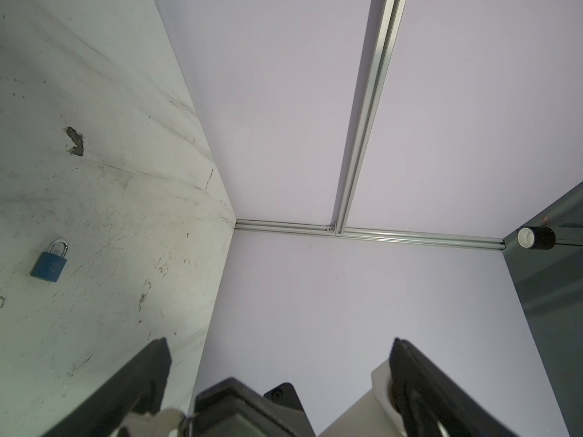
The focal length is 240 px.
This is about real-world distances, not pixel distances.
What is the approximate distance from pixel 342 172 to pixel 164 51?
0.48 metres

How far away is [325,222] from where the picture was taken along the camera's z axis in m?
0.91

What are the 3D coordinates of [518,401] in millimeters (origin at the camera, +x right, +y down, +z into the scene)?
(592, 447, 670)

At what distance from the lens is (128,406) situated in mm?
71

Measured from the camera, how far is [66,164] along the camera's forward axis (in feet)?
0.88

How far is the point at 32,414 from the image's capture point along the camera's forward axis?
25.2 centimetres

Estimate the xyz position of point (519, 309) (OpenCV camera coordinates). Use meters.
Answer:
(0.690, 0.258, 0.776)

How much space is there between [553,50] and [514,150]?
0.685 ft

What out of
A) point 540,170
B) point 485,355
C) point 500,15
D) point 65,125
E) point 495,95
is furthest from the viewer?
point 485,355

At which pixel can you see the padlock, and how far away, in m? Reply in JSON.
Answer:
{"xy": [50, 261], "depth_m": 0.250}

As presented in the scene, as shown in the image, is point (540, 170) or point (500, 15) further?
point (540, 170)

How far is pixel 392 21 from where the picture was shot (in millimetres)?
387

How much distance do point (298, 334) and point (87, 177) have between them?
2.169ft

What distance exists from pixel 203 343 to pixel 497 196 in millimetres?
901

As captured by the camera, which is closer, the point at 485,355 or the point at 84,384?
the point at 84,384

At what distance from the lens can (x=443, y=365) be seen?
0.71m

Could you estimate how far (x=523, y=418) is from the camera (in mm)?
654

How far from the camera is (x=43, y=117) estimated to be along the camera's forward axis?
24.2 cm
